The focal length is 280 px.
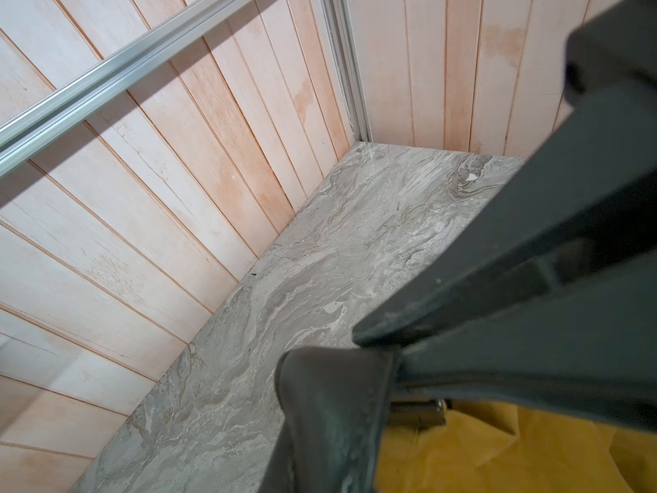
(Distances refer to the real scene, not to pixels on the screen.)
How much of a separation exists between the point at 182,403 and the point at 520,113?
755 millimetres

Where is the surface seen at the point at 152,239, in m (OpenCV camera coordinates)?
(-0.274, -0.009, 0.415)

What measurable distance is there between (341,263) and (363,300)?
0.08 meters

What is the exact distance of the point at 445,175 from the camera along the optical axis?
565 millimetres

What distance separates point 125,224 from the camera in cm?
38.2

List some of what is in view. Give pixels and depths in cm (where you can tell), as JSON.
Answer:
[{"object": "small metal fitting", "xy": [419, 412]}, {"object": "belt", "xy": [328, 426], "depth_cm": 5.1}]

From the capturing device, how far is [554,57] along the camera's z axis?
0.45m

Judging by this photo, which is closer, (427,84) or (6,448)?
(6,448)

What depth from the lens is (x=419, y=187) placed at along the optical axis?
1.859 feet

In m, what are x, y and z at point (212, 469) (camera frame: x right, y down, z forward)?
(-0.163, 0.291, 0.370)

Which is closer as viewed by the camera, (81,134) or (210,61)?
(81,134)

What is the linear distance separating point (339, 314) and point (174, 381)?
312 millimetres

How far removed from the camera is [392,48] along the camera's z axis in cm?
55.6

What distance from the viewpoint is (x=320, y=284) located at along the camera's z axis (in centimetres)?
49.8

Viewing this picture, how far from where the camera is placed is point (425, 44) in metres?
0.52

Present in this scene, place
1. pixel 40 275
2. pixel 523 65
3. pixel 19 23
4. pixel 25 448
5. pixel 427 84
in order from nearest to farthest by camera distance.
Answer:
pixel 19 23 < pixel 40 275 < pixel 25 448 < pixel 523 65 < pixel 427 84

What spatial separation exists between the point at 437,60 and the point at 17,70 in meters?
0.60

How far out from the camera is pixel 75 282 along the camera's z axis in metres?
0.35
